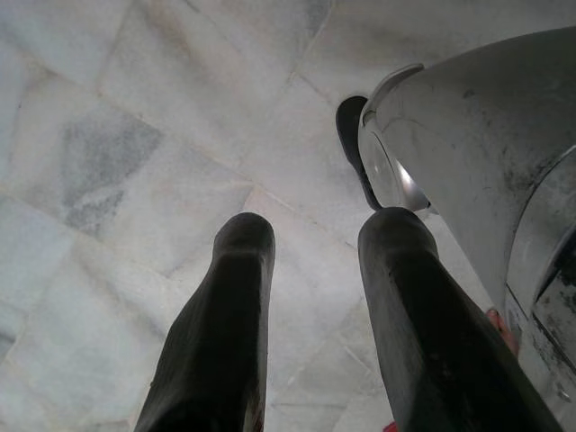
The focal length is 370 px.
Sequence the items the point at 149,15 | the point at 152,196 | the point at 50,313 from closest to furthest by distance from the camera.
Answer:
the point at 149,15, the point at 152,196, the point at 50,313

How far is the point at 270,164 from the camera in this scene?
583 mm

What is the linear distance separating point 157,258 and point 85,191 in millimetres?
166

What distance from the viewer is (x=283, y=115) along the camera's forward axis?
1.843ft

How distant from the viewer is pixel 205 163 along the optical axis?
591 mm

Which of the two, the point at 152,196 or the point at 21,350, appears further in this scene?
the point at 21,350

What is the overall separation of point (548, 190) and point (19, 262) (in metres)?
0.817

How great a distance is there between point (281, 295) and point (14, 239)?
0.494 meters

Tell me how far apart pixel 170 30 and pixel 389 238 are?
0.580 m

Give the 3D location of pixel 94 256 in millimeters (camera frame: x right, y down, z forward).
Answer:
(-351, 76, 654)

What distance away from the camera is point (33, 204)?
2.101ft

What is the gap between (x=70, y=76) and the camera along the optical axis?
577 millimetres

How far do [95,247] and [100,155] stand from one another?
16.7 centimetres

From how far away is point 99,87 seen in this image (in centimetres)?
57.7

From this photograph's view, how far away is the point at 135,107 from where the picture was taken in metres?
0.579

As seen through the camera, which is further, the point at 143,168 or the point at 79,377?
the point at 79,377

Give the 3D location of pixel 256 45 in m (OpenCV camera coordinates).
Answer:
(-0.051, -0.250, 0.542)

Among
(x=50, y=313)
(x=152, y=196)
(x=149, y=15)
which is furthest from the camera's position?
(x=50, y=313)

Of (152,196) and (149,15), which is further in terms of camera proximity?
(152,196)

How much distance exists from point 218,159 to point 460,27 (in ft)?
1.317

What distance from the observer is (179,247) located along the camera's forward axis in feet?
2.079

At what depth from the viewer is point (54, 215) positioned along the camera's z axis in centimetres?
64.2

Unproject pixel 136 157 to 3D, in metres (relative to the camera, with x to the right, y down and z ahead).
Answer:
(-0.253, -0.092, 0.599)
